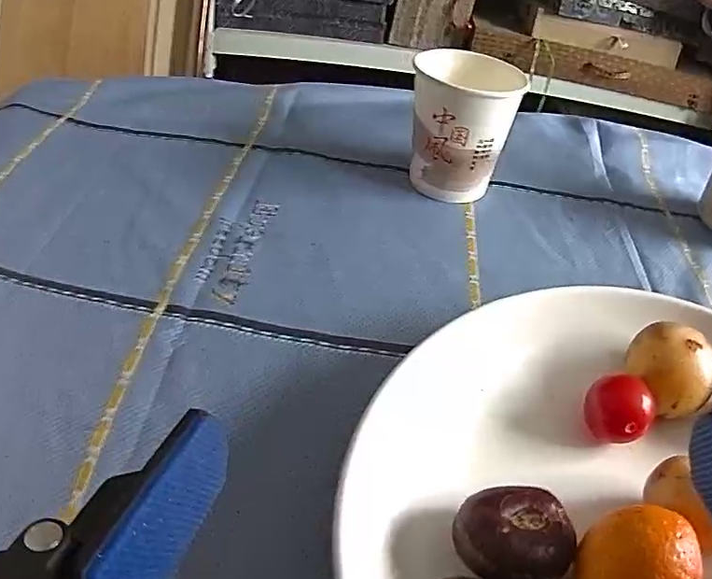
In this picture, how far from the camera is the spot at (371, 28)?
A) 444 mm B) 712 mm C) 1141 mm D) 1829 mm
C

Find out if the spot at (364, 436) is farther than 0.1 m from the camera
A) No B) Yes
B

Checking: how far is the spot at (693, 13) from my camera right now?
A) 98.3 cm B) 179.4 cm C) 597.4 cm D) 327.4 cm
A

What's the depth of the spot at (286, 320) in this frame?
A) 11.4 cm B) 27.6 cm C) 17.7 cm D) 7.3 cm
B

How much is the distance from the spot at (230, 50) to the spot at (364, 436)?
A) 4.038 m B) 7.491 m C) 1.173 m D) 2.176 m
C

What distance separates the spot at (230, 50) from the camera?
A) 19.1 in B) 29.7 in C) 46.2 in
C

